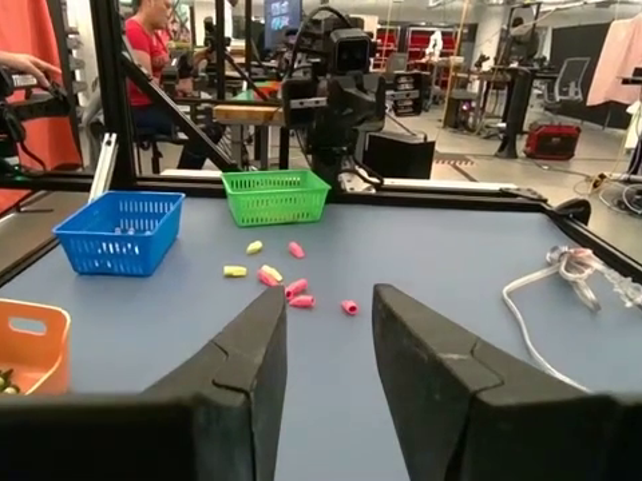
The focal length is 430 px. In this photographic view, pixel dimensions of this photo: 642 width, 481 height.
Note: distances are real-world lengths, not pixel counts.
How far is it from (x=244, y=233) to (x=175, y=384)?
56.0 centimetres

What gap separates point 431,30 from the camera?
4.48 meters

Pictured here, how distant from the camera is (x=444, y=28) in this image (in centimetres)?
448.4

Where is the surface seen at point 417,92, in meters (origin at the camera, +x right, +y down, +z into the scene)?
(0.130, -0.200, 0.602)

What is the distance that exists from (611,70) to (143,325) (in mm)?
4883

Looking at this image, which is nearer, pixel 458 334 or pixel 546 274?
pixel 458 334

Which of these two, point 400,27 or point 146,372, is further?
point 400,27

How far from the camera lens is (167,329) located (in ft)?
1.28

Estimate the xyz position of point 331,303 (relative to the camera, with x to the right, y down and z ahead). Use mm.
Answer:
(9, 66, 453)

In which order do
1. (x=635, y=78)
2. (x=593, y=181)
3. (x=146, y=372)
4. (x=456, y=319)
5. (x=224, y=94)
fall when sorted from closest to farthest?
(x=146, y=372)
(x=456, y=319)
(x=224, y=94)
(x=635, y=78)
(x=593, y=181)

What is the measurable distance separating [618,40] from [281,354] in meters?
5.02

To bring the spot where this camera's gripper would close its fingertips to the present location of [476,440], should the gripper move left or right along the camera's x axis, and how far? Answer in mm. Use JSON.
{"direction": "right", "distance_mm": 19}

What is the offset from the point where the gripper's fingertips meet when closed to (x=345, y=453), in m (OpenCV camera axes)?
(0.014, 0.120, 0.174)

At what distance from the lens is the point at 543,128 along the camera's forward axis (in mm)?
4785

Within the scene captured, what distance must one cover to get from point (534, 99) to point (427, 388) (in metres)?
5.50

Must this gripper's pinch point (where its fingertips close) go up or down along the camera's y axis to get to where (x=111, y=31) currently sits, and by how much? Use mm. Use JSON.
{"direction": "up", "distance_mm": 356}

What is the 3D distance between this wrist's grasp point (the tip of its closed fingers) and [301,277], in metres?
0.39

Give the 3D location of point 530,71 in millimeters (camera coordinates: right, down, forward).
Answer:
(1999, -1625, 4330)

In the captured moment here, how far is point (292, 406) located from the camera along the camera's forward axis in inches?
12.47

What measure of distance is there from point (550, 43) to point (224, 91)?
3572mm

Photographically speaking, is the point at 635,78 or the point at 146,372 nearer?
the point at 146,372

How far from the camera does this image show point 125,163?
758mm

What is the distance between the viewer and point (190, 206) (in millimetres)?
706

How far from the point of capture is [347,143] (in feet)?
2.39

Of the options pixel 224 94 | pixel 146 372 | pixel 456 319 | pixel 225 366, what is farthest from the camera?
pixel 224 94

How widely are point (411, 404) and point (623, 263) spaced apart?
2.024ft

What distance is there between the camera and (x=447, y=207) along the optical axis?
776 mm
